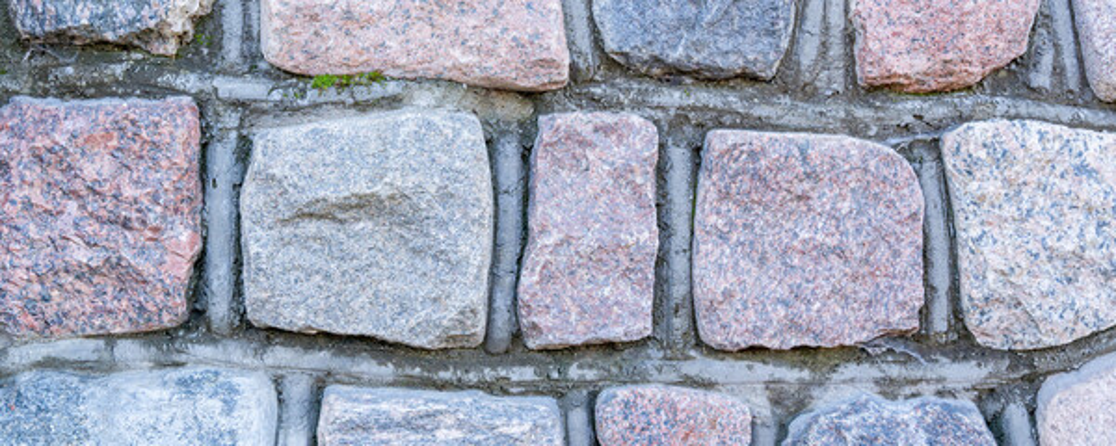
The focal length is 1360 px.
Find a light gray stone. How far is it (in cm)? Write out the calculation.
Position in the image: (371, 229)
Edge pixels: (242, 223), (491, 231)
Size in pixels = sqrt((491 - 242)^2 + (231 - 223)^2) = 249 px
Real size ≈ 18.6 cm
Distance from the camera = focal length * real size / size in pixels = 1360 * 18.6 / 249 = 101.6 cm
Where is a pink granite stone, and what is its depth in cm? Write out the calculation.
Position in the image: (590, 231)
Edge pixels: (577, 344), (601, 114)
Size in pixels = sqrt((601 - 577)^2 + (344 - 114)^2) = 231 px
Real size ≈ 17.8 cm
Distance from the camera = focal length * real size / size in pixels = 1360 * 17.8 / 231 = 104.8 cm
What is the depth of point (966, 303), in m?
1.10
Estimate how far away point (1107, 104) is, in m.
1.18
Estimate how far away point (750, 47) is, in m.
1.08
